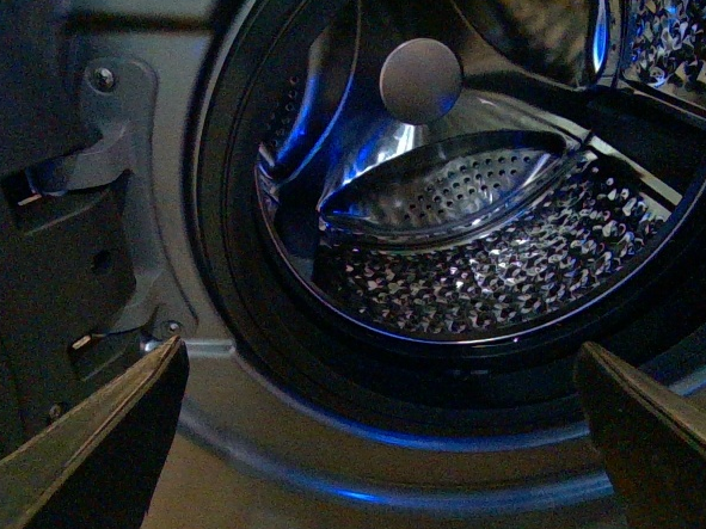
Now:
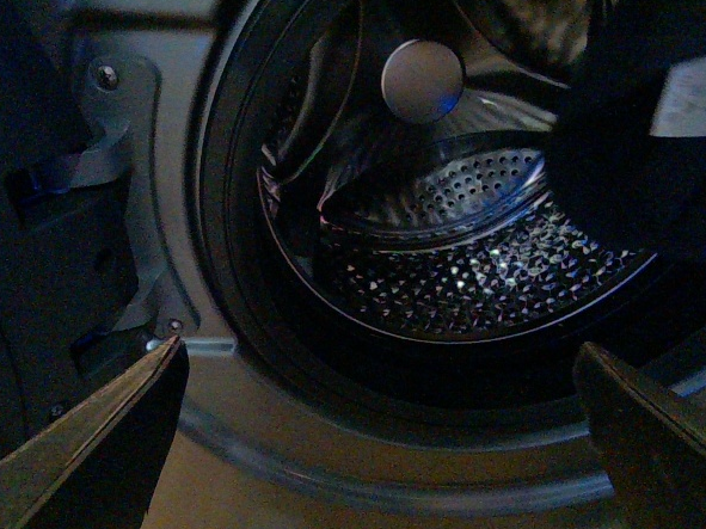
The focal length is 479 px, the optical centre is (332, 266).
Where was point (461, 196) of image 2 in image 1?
[460, 196]
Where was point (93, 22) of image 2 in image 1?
[90, 23]
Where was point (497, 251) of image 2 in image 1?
[496, 251]
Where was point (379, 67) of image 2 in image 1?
[377, 68]
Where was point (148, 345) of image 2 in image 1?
[147, 346]
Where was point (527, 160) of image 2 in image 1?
[525, 160]
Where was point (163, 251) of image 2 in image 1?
[161, 252]
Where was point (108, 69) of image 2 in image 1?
[104, 72]
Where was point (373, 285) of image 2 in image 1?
[372, 286]
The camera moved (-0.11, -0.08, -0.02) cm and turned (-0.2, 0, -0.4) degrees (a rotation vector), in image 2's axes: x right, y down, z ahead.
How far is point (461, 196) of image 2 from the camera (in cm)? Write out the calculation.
In image 1: (460, 196)
Lens distortion: small
Without the rotation = (460, 196) rotated by (0.2, 0, 0.4) degrees = (461, 195)
Parallax in y = 195 − 196 = -1 px, too small to triangulate
Estimated depth ≈ 67.8 cm
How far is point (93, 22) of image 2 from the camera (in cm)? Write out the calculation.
In image 1: (90, 23)
Lens distortion: small
Without the rotation = (90, 23) rotated by (0.2, 0, 0.4) degrees = (91, 19)
Parallax in y = 19 − 22 = -3 px, too small to triangulate
Estimated depth ≈ 20.0 cm
